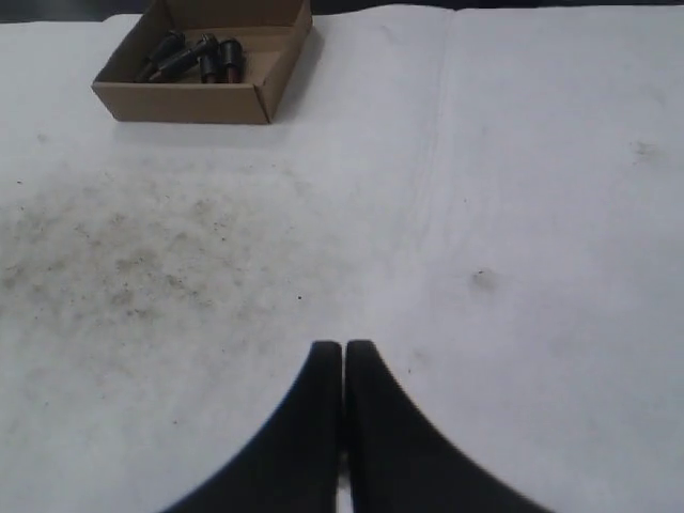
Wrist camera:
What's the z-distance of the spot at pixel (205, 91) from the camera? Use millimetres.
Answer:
~420 mm.
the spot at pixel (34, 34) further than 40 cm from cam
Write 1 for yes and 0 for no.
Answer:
1
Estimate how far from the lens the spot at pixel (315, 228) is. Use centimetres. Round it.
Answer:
~36 cm.
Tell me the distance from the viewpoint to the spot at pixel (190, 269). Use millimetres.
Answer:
~357 mm.
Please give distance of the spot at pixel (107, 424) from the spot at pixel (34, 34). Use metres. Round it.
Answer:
~0.50 m.
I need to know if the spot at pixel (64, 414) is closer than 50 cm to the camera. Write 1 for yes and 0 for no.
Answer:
1
